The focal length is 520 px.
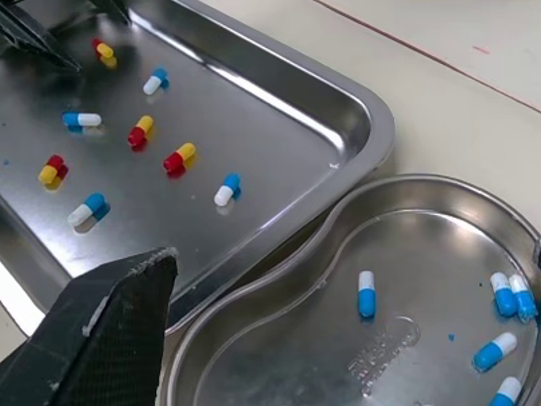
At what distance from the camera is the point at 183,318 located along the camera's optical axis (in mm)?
207

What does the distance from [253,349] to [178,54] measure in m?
0.243

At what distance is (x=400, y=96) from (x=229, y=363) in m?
0.199

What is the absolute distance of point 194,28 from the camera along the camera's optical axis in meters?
0.376

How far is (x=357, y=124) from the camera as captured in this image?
0.290 metres

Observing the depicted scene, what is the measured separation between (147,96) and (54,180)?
8.5cm

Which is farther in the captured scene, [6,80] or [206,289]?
[6,80]

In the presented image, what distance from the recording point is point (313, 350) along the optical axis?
0.214m

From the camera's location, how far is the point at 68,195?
0.292m

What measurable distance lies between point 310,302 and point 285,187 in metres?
0.075

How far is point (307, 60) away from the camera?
321 mm

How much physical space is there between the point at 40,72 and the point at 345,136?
224 millimetres

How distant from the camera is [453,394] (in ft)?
0.645

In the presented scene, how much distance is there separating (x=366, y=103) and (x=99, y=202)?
153mm

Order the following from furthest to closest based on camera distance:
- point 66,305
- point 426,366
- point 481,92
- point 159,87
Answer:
point 159,87, point 481,92, point 426,366, point 66,305

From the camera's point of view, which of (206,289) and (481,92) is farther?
(481,92)

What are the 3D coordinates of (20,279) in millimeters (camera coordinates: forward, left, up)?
(226, 105, -33)

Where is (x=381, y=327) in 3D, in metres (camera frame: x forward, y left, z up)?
(0.220, -0.048, -0.054)

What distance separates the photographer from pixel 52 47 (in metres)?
0.367

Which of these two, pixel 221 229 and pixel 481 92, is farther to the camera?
pixel 481 92

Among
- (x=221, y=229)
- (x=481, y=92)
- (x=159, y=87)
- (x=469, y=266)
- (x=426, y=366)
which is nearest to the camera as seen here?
(x=426, y=366)

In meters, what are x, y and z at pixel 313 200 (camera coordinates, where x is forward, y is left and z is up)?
(0.249, -0.021, 0.001)

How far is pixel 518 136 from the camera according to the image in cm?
29.1
